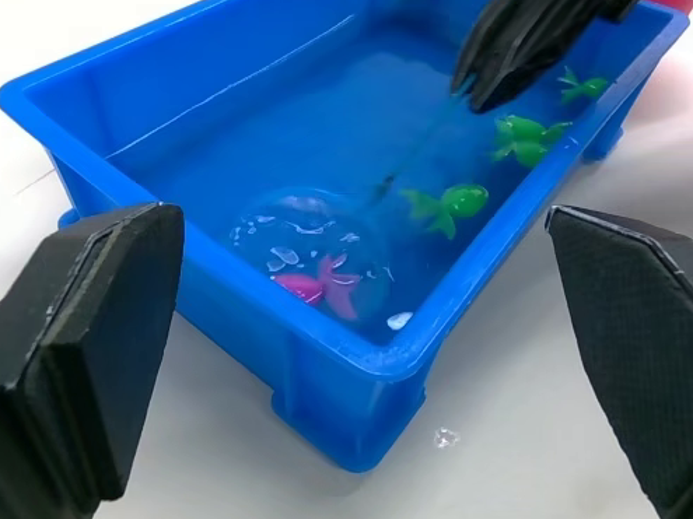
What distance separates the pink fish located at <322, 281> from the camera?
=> The depth is 22.5 centimetres.
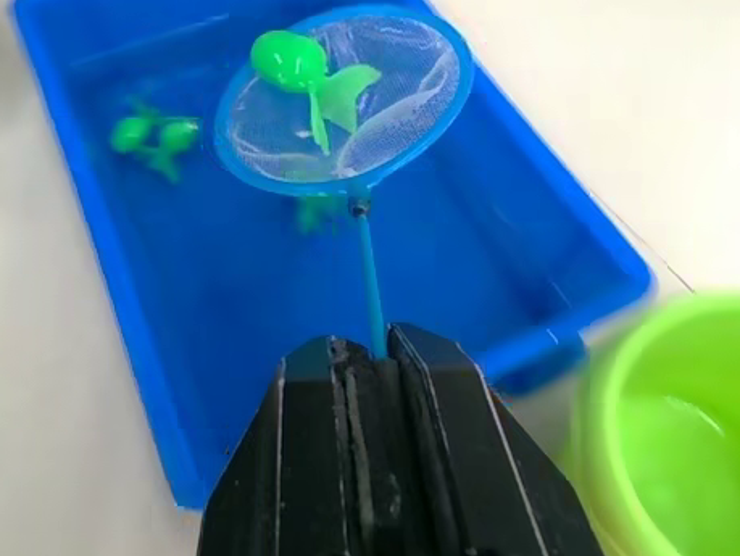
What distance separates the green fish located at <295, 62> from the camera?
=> The depth is 18.6 centimetres.
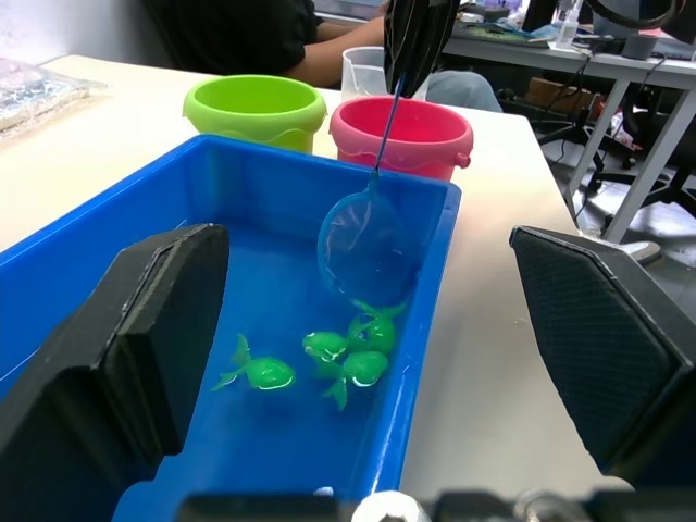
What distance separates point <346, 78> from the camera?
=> The depth is 43.8 centimetres.
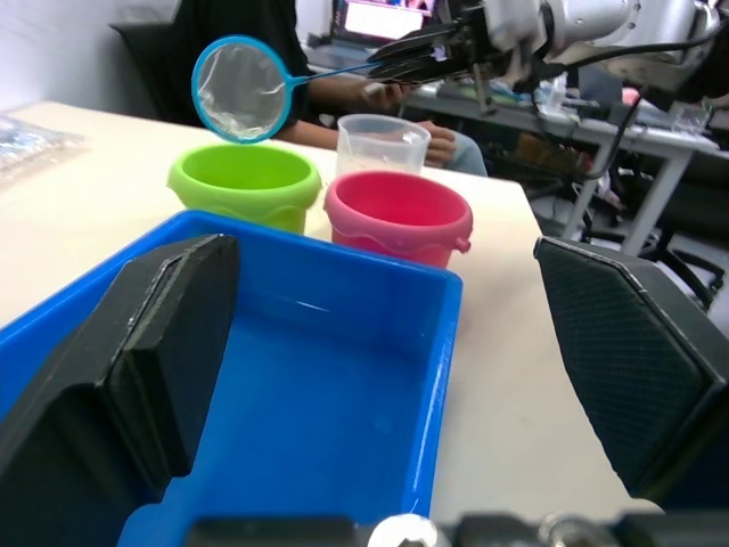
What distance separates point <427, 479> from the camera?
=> The depth is 15.8 centimetres.
